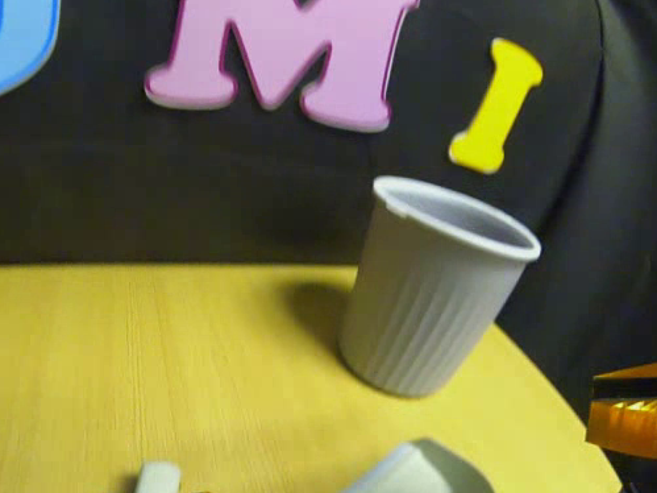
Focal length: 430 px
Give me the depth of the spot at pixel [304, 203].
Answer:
60.1 centimeters
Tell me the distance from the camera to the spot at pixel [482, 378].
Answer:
60.5 centimeters
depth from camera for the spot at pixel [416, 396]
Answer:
48.7 centimeters
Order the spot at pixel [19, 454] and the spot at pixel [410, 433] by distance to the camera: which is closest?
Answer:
the spot at pixel [19, 454]
